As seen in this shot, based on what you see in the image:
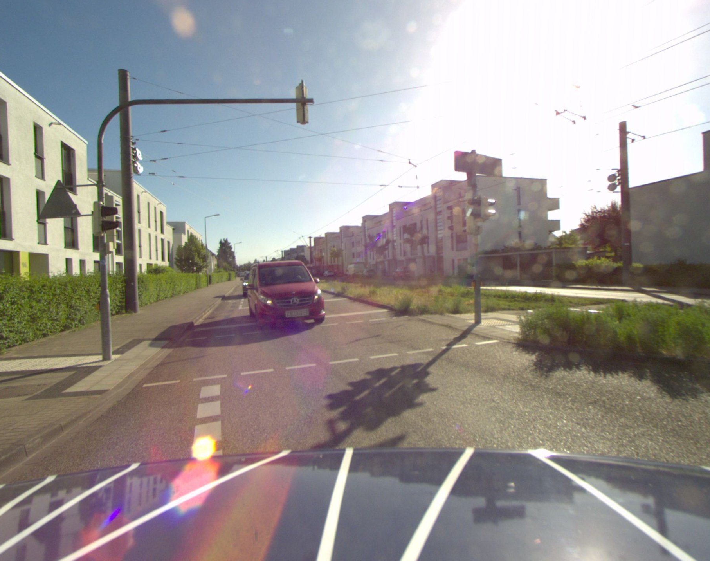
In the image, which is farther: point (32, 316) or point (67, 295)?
point (67, 295)

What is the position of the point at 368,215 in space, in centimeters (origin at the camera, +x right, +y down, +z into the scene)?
(290, -1435, 7805)

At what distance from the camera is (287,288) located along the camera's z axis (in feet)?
33.6

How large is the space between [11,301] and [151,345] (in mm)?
2913

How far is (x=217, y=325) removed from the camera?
12391 millimetres

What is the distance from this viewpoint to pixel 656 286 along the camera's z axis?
814 inches

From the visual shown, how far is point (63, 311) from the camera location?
384 inches

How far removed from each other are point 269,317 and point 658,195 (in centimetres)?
2733

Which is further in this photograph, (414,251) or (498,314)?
(414,251)

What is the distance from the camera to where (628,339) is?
206 inches

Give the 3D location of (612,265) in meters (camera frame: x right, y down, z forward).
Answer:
(16.70, -0.98, 23.36)

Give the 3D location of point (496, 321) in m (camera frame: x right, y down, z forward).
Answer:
(4.03, 1.17, 10.32)

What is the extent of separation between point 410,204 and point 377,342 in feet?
182

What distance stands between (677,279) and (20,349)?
2770 centimetres

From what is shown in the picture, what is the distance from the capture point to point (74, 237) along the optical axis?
1818 centimetres

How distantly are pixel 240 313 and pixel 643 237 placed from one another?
26.9 metres

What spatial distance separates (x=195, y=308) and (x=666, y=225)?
29004mm

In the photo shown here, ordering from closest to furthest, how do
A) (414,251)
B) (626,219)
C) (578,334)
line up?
(578,334) → (626,219) → (414,251)

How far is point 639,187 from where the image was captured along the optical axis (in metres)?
24.8

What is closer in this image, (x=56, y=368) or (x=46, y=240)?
(x=56, y=368)

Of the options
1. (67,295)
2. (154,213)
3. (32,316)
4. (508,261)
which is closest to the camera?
(32,316)

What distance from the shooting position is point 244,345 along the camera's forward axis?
8.64 m

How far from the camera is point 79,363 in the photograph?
7.17 meters
